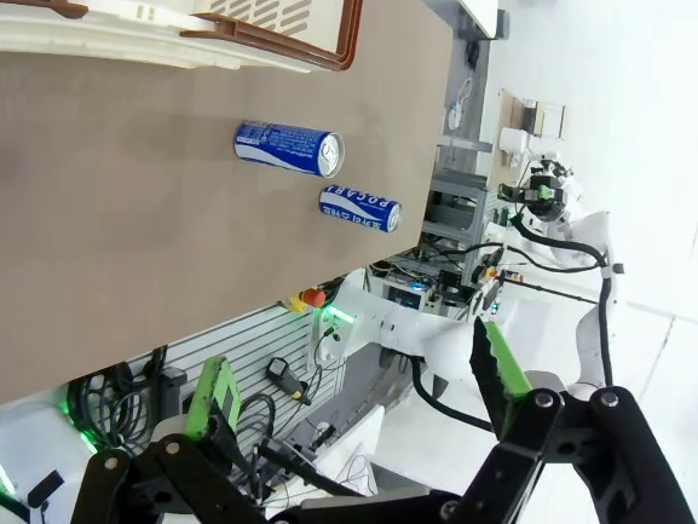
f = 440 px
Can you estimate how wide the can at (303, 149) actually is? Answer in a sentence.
The real-world width of the can at (303, 149) is close to 4.8 centimetres.
